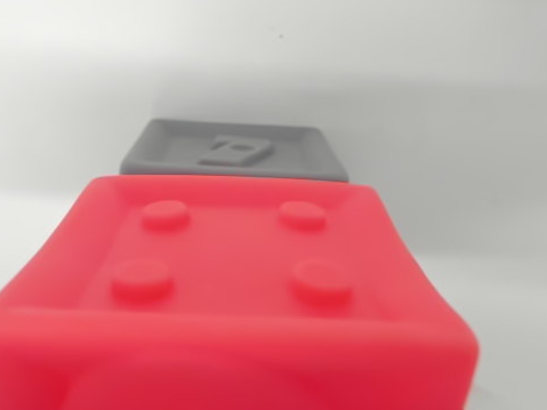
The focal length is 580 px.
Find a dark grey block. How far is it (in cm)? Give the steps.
Position in the image: (186, 147)
Edge pixels: (132, 146), (332, 152)
Size in pixels = √((332 - 132)² + (152 - 146)²) = 200 px
Physical size ≈ 5.6 cm
Distance from the camera = focal length × physical size / size in pixels = 580 × 5.6 / 200 = 16.2 cm
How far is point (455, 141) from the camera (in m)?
0.18
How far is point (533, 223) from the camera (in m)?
0.19
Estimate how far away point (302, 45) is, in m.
0.18
